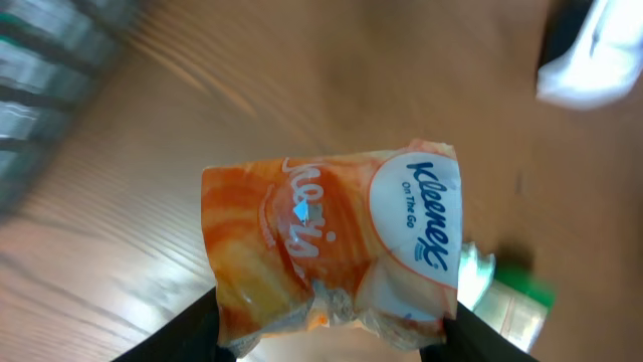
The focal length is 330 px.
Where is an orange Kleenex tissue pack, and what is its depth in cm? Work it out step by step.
Position in the image: (334, 227)
Edges: (213, 271), (461, 238)
Apparent size = sqrt((461 - 213)^2 + (271 - 238)^2) = 250 px
Physical size: about 5.9 cm
Distance = focal length * physical size / apparent size = 330 * 5.9 / 250 = 7.8 cm
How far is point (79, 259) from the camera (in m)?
0.32
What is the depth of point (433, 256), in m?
0.07
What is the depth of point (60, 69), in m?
0.29
